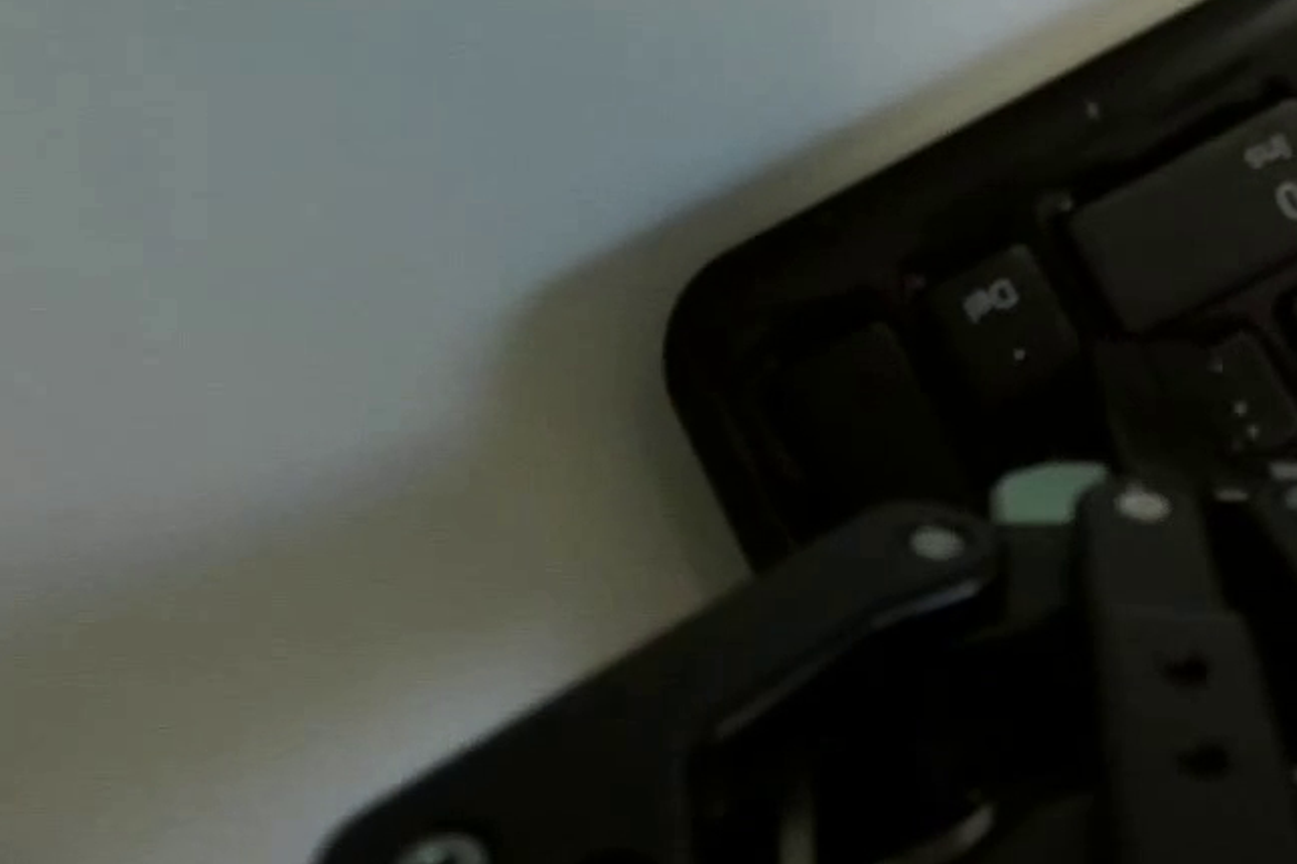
What's the distance from my viewpoint to the Del key? Roughly is fine.
Answer:
I'd say 17cm.
